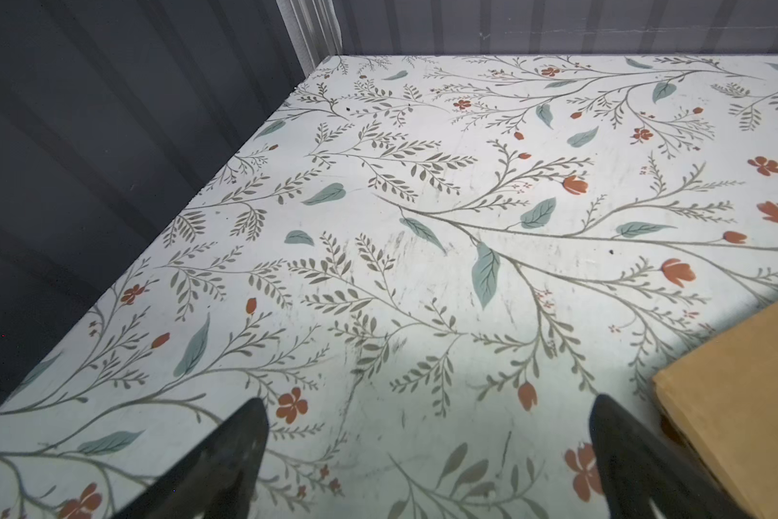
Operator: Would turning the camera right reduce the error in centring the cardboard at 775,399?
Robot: yes
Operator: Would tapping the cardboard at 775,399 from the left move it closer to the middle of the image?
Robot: no
